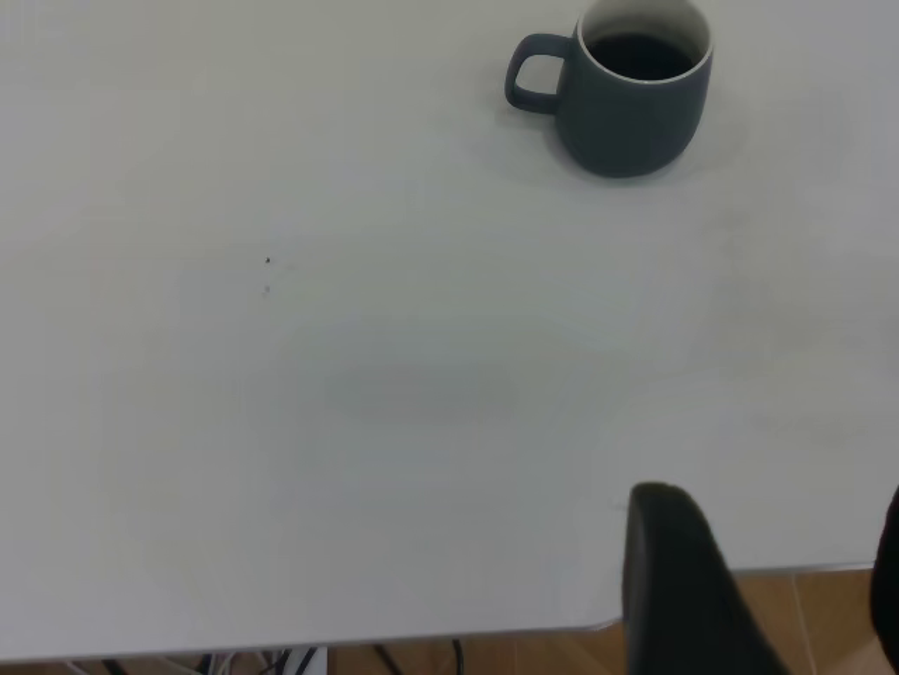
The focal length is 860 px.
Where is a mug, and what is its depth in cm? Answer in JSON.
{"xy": [632, 92], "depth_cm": 49.6}
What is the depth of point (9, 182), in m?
0.575
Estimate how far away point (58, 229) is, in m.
0.558
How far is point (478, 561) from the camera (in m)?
0.465
